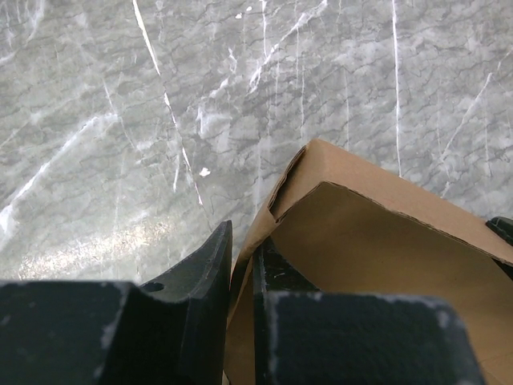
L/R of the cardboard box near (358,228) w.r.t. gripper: right
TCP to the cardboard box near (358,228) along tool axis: 1.7 cm
